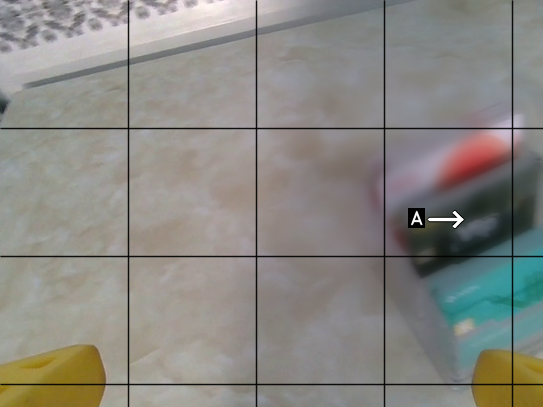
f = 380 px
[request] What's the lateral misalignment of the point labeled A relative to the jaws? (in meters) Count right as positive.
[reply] 0.098
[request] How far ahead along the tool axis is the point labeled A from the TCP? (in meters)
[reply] 0.121
